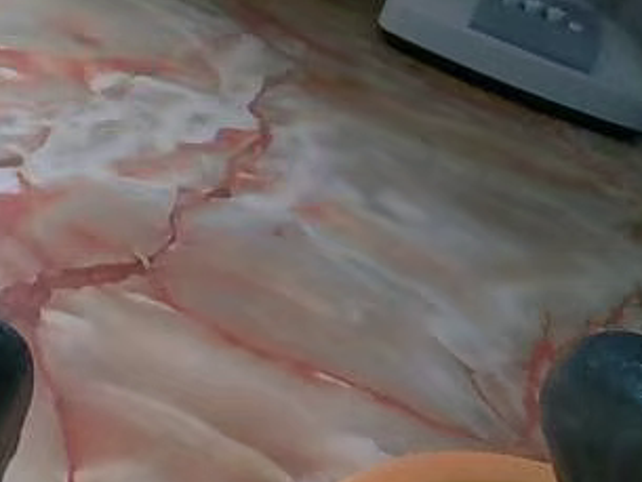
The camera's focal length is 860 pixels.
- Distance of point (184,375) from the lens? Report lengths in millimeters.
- Around 262mm.
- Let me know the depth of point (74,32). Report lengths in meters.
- The camera is 0.480m from point (74,32).
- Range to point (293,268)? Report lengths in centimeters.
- Roughly 34.1cm.
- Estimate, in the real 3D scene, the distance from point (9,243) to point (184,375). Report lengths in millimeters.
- Somewhere around 82mm.
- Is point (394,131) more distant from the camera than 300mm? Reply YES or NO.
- YES
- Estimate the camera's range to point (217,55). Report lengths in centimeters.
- About 52.9cm from the camera.
